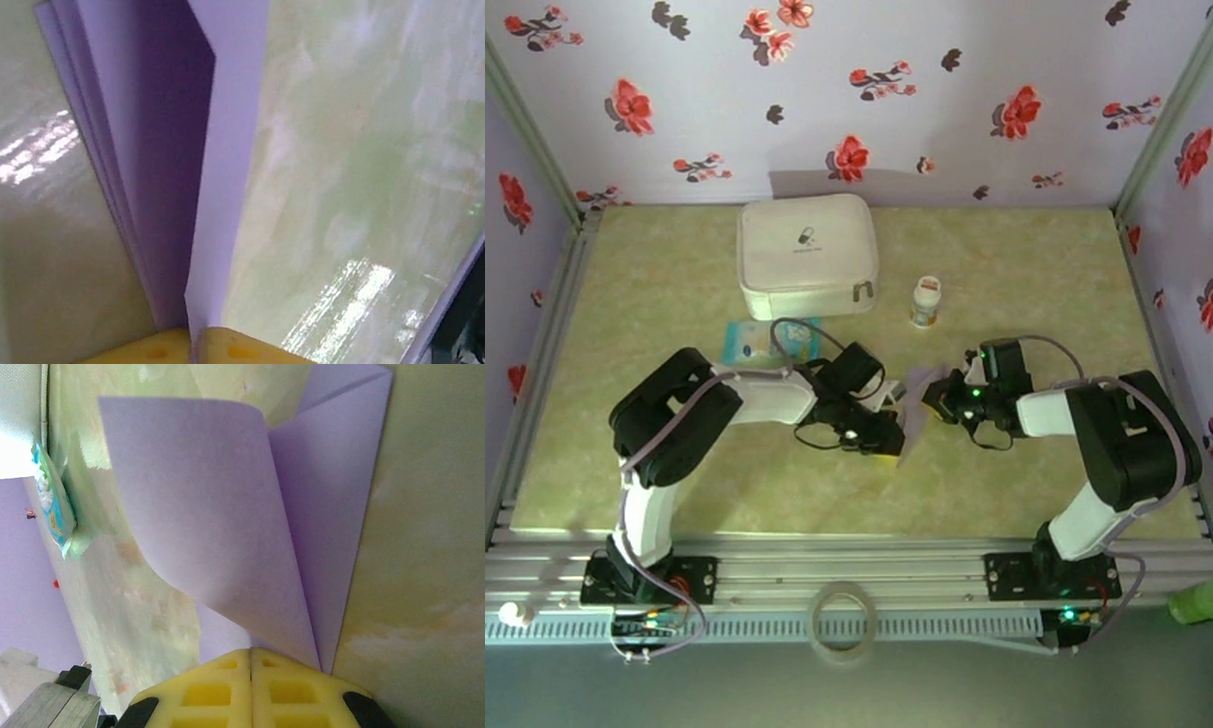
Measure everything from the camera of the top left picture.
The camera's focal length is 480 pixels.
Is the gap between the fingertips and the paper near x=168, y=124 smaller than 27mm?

no

